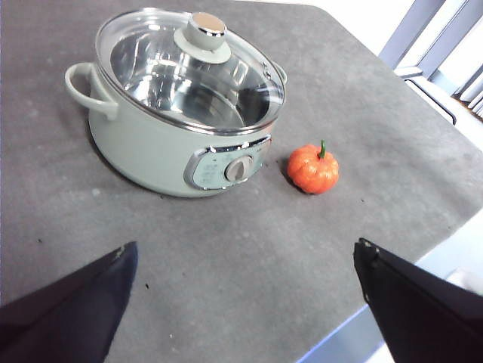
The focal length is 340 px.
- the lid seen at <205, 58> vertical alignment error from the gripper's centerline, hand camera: 6.6cm up
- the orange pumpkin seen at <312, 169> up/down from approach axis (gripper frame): 9.6cm down
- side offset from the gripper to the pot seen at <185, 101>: 9.6cm left
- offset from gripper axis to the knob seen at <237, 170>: 1.2cm left and 6.1cm down
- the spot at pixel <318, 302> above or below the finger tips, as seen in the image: below
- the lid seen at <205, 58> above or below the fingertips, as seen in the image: above
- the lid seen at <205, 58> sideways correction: 4.7cm left
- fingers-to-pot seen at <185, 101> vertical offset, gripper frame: 0.2cm up
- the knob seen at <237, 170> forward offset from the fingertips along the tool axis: 28.1cm
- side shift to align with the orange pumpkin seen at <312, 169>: 10.2cm right
